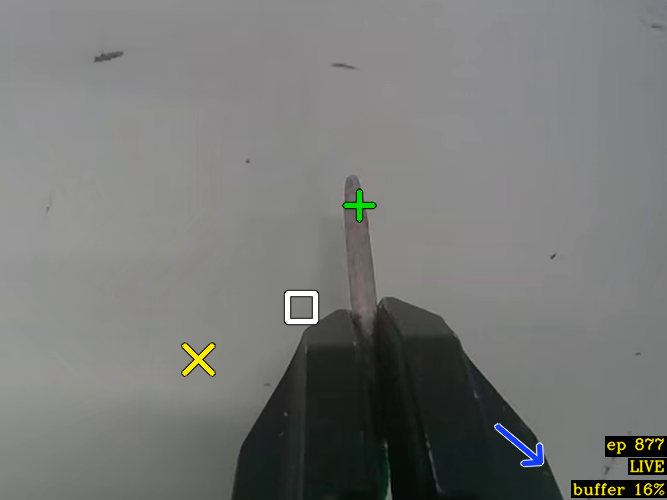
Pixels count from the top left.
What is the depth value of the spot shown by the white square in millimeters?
Around 110 mm

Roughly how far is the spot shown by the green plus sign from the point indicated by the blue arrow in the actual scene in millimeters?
Around 61 mm

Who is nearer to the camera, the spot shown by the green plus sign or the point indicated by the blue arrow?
The point indicated by the blue arrow

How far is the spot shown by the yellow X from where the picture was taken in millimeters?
Around 105 mm

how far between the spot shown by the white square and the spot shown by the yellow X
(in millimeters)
Around 23 mm

